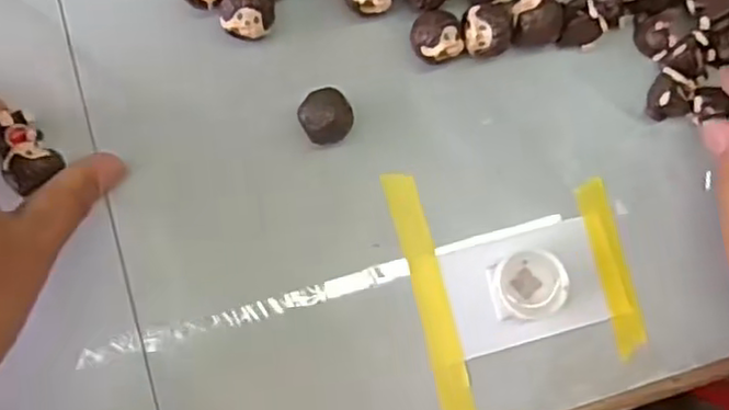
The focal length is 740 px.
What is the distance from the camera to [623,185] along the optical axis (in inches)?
14.41

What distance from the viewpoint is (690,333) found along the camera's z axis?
1.160 ft

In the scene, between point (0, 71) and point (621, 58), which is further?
point (621, 58)

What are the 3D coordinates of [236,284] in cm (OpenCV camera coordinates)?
(-6.0, 3.7, 34.4)

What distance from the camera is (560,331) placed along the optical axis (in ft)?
1.15

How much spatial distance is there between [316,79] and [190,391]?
15.8 cm

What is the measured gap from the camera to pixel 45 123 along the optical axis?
33.5 cm

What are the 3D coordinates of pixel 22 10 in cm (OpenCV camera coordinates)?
(-16.6, -9.4, 35.2)

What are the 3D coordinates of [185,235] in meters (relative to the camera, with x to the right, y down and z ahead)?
(-0.084, 0.014, 0.345)

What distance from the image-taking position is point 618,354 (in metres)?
0.35

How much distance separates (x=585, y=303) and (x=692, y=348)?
0.175ft

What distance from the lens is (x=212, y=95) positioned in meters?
0.36

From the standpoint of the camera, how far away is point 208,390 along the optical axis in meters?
0.33

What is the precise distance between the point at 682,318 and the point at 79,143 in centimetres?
29.5

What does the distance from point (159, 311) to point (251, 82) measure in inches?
4.61

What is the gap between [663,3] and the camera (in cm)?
37.4

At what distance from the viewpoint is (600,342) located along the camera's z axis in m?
0.35

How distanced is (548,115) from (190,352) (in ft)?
0.68

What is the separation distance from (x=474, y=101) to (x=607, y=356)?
137mm
